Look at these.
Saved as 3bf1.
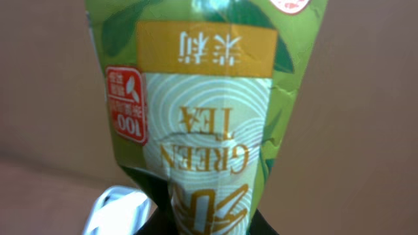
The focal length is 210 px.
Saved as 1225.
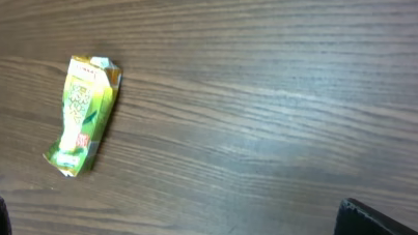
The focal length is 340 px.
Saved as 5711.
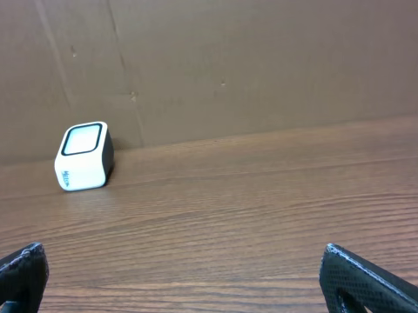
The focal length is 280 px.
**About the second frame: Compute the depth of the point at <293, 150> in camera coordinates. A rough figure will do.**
354 mm

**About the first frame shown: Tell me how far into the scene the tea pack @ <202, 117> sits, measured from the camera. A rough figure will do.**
54 mm

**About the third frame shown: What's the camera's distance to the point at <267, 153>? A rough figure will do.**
539 mm

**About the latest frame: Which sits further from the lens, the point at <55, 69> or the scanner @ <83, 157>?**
the point at <55, 69>

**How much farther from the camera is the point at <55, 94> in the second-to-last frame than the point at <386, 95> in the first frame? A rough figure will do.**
100 mm

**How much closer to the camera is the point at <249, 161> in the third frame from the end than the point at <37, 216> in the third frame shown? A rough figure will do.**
386 mm

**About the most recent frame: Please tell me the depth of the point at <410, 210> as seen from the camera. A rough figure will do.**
364 mm

